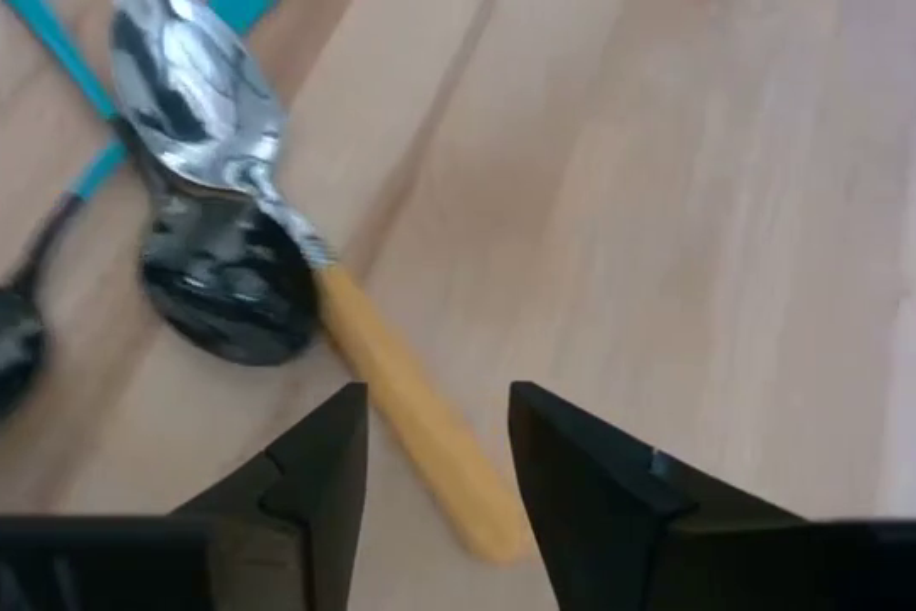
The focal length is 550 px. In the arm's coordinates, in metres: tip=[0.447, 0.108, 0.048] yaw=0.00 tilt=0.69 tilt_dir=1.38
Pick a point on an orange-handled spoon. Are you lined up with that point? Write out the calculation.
Orange-handled spoon: pixel (346, 347)
Spot straight below the gripper: (395, 426)
Error right in the image ~ -0.014 m
Error up in the image ~ 0.022 m
Image right, in the arm's axes = (cos(yaw), sin(yaw)) = (cos(0.00), sin(0.00)) = (1.000, 0.000)
Image up, in the arm's axes = (-sin(yaw), cos(yaw)) = (0.000, 1.000)
Move = error right * image right + error up * image up = -0.014 * (1.000, 0.000) + 0.022 * (0.000, 1.000) = (-0.014, 0.022) m
Target = tip + move = (0.447, 0.108) + (-0.014, 0.022) = (0.433, 0.130) m
Distance to move = sqrt((-0.014)**2 + 0.022**2) = 0.026 m
Lined up (within 0.02 m)? 0.026 >= 0.02, so no
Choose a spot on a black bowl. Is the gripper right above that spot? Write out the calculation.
Black bowl: pixel (229, 292)
Spot straight below the gripper: (395, 426)
Error right in the image ~ -0.045 m
Error up in the image ~ 0.030 m
Image right, in the arm's axes = (cos(yaw), sin(yaw)) = (cos(0.00), sin(0.00)) = (1.000, 0.000)
Image up, in the arm's axes = (-sin(yaw), cos(yaw)) = (0.000, 1.000)
Move = error right * image right + error up * image up = -0.045 * (1.000, 0.000) + 0.030 * (0.000, 1.000) = (-0.045, 0.030) m
Target = tip + move = (0.447, 0.108) + (-0.045, 0.030) = (0.402, 0.138) m
Distance to move = sqrt((-0.045)**2 + 0.030**2) = 0.054 m
Lined up (within 0.02 m)? 0.054 >= 0.02, so no
